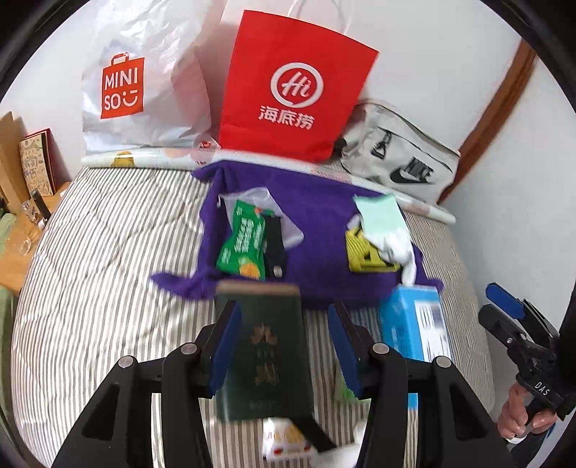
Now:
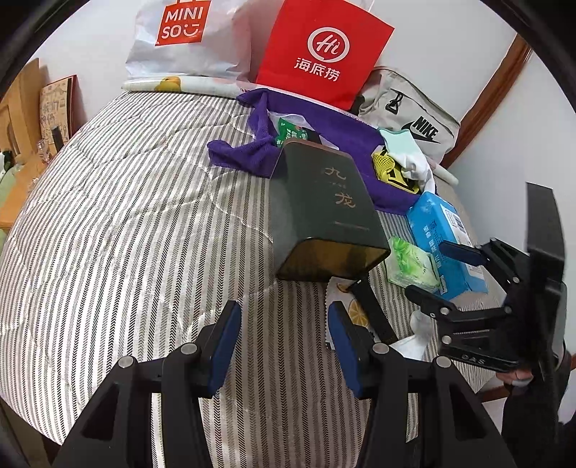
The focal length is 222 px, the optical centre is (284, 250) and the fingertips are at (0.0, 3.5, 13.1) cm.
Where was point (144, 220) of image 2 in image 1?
[111, 358]
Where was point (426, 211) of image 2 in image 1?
[396, 312]
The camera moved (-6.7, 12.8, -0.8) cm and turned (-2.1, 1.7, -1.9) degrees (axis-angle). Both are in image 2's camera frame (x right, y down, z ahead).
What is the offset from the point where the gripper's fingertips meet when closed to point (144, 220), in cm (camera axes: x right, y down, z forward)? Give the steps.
Same point in image 1: (111, 358)
Lens distortion: too large to triangulate
Depth by eye ≈ 16.8 cm
Right of the camera ≈ -12.5 cm
Down from the camera ≈ -2.7 cm
Offset = (right, down, depth) − fingertips = (-12.5, -2.7, 16.8) − (0.0, 3.5, 13.1) = (-12.5, -6.2, 3.7) cm
Between the fingers? no
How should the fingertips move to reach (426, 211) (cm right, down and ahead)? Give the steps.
Same point in image 1: (396, 312)
Lens distortion: too large to triangulate
Depth by eye ≈ 26.2 cm
Right of the camera ≈ 20.0 cm
Down from the camera ≈ -5.4 cm
Offset = (right, down, depth) − fingertips = (20.0, -5.4, 26.2) − (0.0, 3.5, 13.1) = (20.0, -8.9, 13.1) cm
Between the fingers? no
